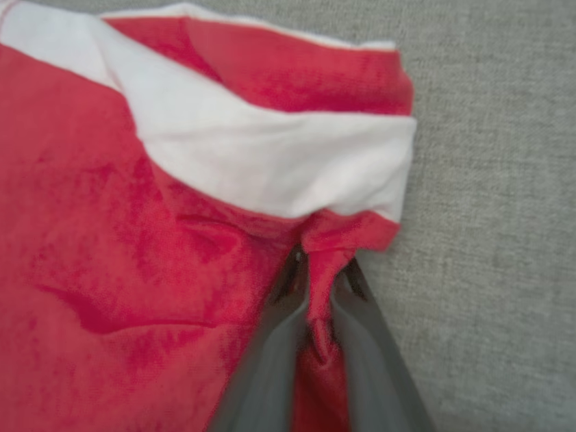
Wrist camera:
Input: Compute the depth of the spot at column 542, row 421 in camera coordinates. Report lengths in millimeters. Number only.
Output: 74
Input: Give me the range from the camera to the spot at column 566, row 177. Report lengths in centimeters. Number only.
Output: 8.5
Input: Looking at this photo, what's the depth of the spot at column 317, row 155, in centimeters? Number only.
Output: 7.6
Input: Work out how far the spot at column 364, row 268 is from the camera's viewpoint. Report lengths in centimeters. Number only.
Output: 9.2
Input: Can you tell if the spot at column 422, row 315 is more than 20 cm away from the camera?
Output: Nope.
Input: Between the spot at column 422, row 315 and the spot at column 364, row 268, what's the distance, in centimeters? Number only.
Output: 1.9
